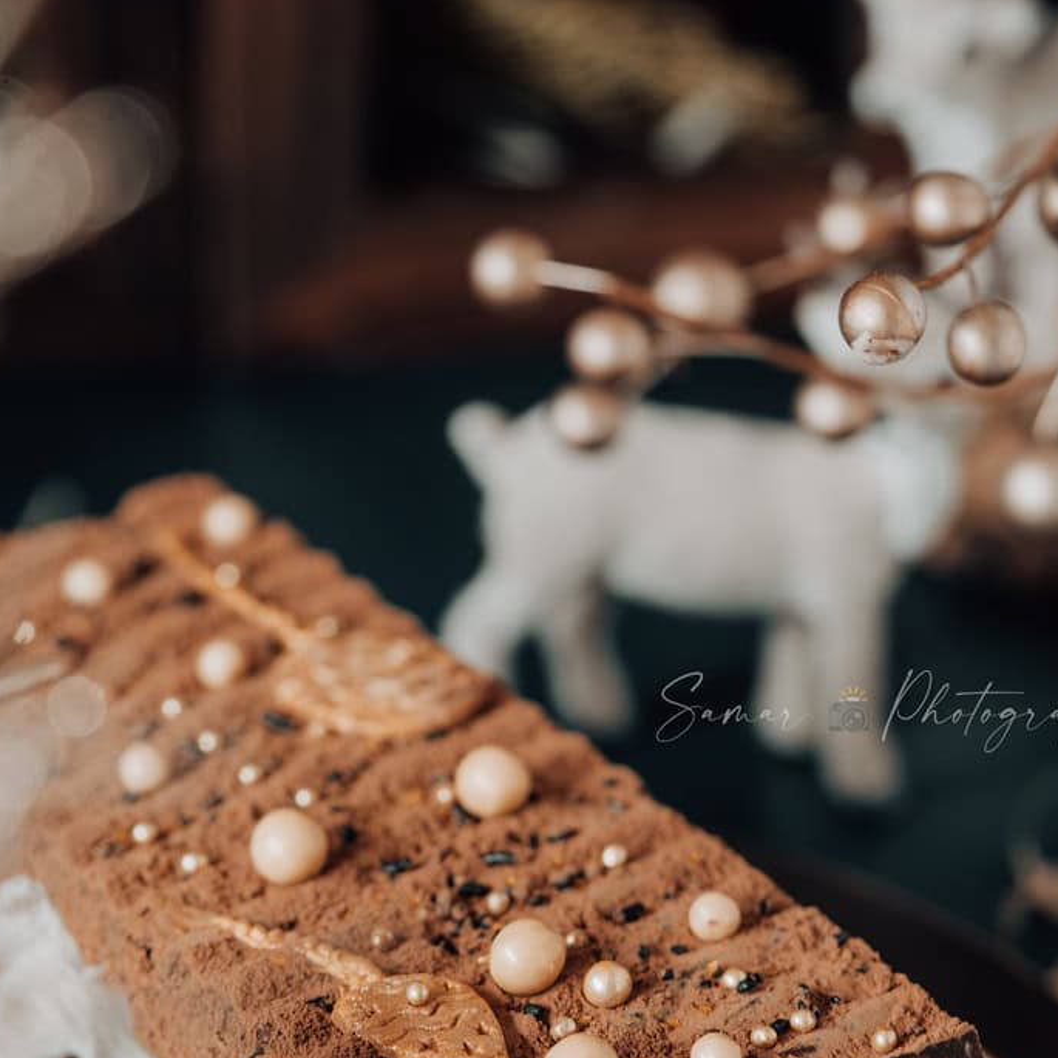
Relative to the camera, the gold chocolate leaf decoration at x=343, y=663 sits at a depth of 64.4 centimeters.
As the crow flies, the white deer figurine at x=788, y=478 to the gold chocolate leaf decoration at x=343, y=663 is 19.3 centimeters.
